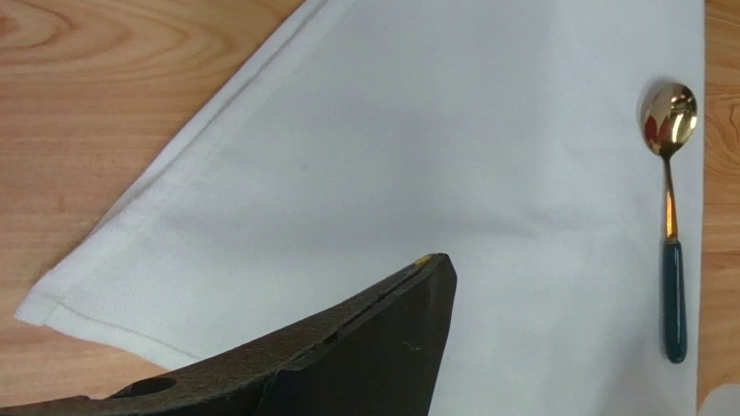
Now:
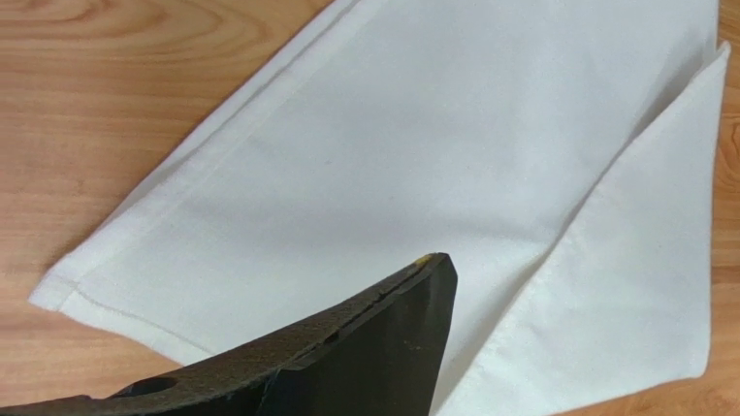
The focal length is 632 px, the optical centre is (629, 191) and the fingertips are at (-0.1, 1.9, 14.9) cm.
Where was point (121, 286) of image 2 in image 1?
[107, 299]
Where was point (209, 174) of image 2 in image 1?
[184, 186]
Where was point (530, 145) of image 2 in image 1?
[514, 140]
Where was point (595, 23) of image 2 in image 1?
[572, 13]
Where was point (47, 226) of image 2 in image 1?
[31, 244]
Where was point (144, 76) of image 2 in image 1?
[114, 94]
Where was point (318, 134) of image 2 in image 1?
[292, 141]
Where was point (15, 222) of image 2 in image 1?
[2, 242]
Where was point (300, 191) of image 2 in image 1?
[278, 198]
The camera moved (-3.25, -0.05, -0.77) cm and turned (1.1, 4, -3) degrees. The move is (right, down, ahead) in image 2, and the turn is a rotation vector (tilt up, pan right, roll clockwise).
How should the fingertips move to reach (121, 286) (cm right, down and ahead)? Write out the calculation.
Same point in image 1: (107, 299)
Lens distortion: small
Corrected for the turn = (107, 299) rotated by (-1.1, -4, 3) degrees = (20, 288)
Parallax in x = 20 - 121 = -101 px
Pixels from centre = 20 - 629 = -609 px
Depth = (focal length × move right - pixels from centre × move ahead) / parallax = (632 × (-3.25) - (-609) × (-0.77)) / (-101) = (-2054 - 468.93) / (-101) = -2522.93 / (-101) = 25.0 cm
Right of the camera ≈ -20.4 cm
Down from the camera ≈ 3.8 cm
Offset = (right, down, depth) - fingertips = (-20.4, 3.8, 25.0) - (-0.1, 1.9, 14.9) = (-20.3, 1.9, 10.1) cm
Between the fingers? no
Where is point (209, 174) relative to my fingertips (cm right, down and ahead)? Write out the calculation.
Same point in image 1: (184, 186)
Lens distortion: small
Corrected for the turn = (184, 186) rotated by (-1.1, -4, 3) degrees = (115, 172)
Parallax in x = 115 - 209 = -94 px
Pixels from centre = 115 - 629 = -514 px
Depth = (focal length × move right - pixels from centre × move ahead) / parallax = (632 × (-3.25) - (-514) × (-0.77)) / (-94) = (-2054 - 395.78) / (-94) = -2449.78 / (-94) = 26.1 cm
Right of the camera ≈ -17.6 cm
Down from the camera ≈ -0.7 cm
Offset = (right, down, depth) - fingertips = (-17.6, -0.7, 26.1) - (-0.1, 1.9, 14.9) = (-17.5, -2.6, 11.2) cm
Between the fingers? no
